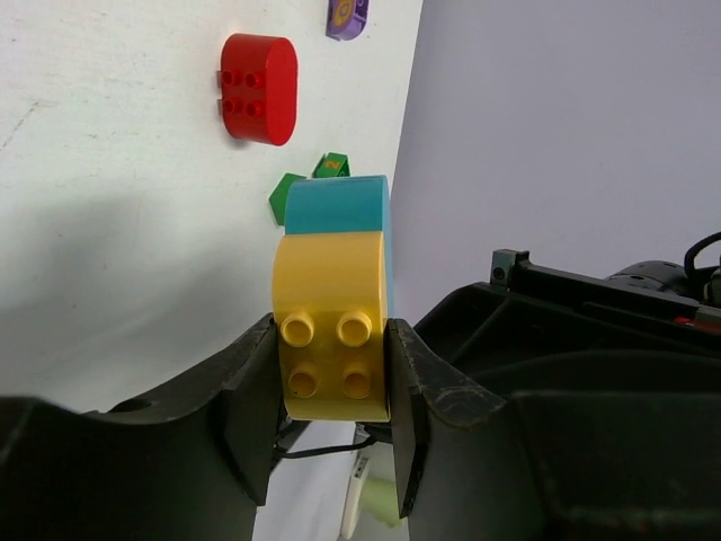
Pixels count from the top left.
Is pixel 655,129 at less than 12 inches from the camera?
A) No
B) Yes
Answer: A
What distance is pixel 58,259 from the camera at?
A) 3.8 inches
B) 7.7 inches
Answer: B
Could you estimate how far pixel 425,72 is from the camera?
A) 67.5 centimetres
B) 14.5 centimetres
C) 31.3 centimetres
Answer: A
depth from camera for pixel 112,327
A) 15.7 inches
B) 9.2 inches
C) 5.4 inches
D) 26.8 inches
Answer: B
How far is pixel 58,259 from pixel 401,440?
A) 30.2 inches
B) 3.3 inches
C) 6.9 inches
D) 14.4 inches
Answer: C
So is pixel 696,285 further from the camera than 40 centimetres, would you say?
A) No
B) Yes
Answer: A
